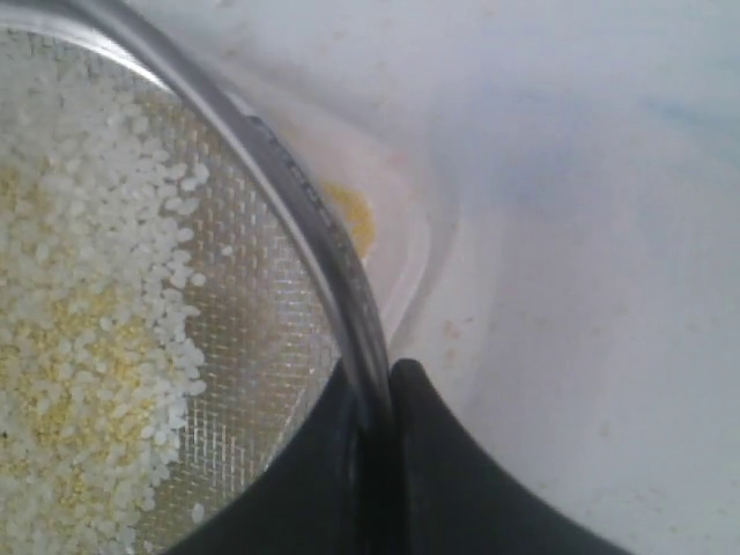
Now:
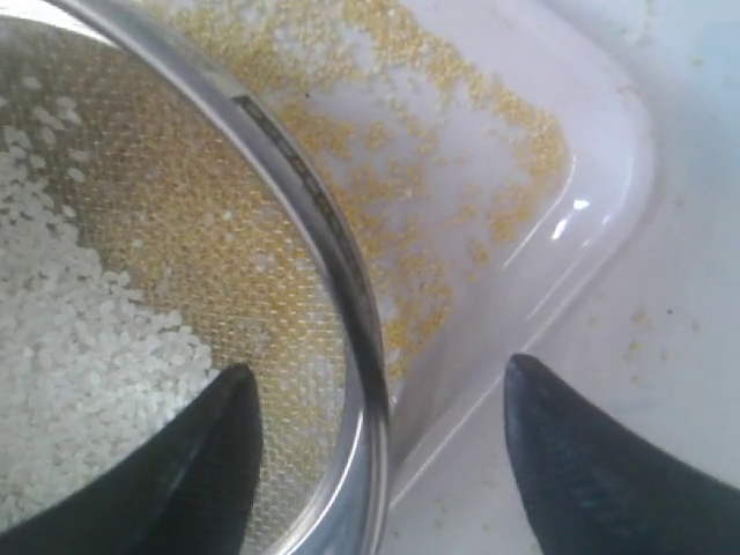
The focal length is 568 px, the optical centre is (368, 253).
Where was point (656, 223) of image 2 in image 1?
[429, 253]
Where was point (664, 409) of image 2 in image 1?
[488, 403]
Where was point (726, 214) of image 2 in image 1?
[481, 235]
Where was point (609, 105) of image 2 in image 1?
[363, 171]
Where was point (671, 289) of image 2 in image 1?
[460, 302]
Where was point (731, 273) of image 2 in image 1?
[501, 280]
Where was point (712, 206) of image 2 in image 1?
[468, 231]
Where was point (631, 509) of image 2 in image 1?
on the gripper
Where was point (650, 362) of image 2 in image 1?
[464, 365]
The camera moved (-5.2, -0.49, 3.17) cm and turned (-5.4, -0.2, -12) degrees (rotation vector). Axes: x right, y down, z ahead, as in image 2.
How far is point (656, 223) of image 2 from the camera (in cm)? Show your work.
In image 1: (429, 253)
Lens distortion: small
With the camera's turn undone = (429, 253) rotated by (5.4, 0.2, 12) degrees = (435, 213)
Shift in x = 435 − 656 = -221 px
Pixels from centre = 435 − 368 = 67 px
Depth = (focal length × move right − pixels from centre × move ahead) / shift = (568 × (-5.2) − 67 × 3.17) / (-221) = (-2953.6 − 212.39) / (-221) = -3165.99 / (-221) = 14.3 cm
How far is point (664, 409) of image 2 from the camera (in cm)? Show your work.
In image 1: (488, 403)
Lens distortion: small
With the camera's turn undone = (488, 403) rotated by (5.4, 0.2, 12) degrees = (460, 369)
Shift in x = 460 − 664 = -204 px
Pixels from centre = 460 − 368 = 92 px
Depth = (focal length × move right − pixels from centre × move ahead) / shift = (568 × (-5.2) − 92 × 3.17) / (-204) = (-2953.6 − 291.64) / (-204) = -3245.24 / (-204) = 15.9 cm
